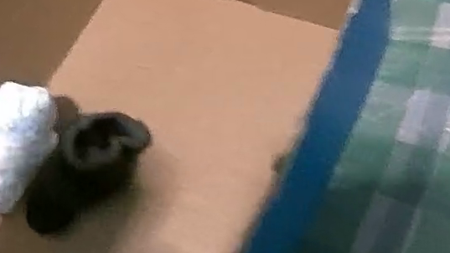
From this photo, how wide is the fuzzy black sock at pixel <92, 161>? Use metres. Return JSON.
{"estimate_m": 0.047}
Say the depth of the fuzzy black sock at pixel <92, 161>. Use metres. Return JSON.
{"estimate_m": 0.299}
